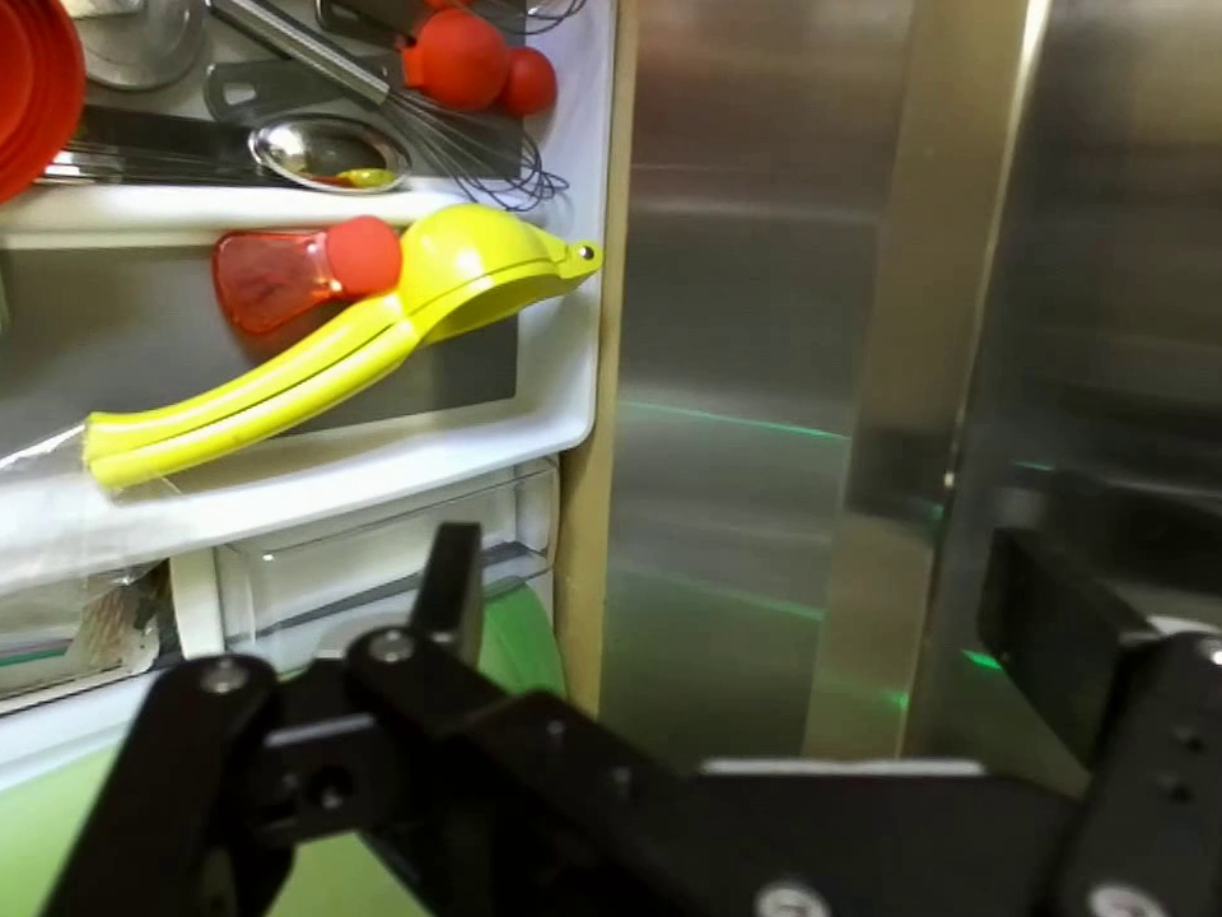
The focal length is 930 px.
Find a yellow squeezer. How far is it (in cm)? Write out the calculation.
Position in the image: (486, 265)
Edge pixels: (83, 457), (542, 232)
Size in the image = sqrt((542 - 83)^2 + (457 - 232)^2) = 511 px
True size: about 21.1 cm
Distance = focal length * true size / size in the image = 930 * 21.1 / 511 = 38.4 cm
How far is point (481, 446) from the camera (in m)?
0.46
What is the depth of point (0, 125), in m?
0.27
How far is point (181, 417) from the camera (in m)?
0.36
